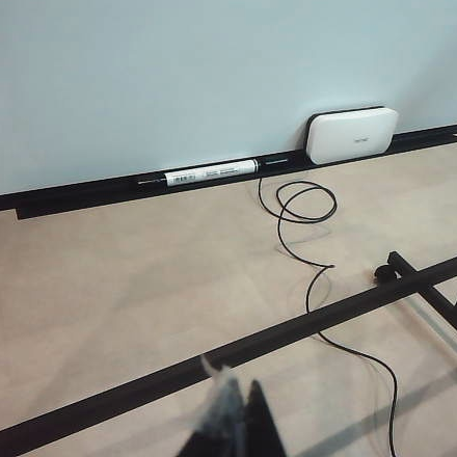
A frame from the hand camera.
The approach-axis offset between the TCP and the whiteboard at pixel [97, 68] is 354 millimeters.
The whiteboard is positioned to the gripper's left.
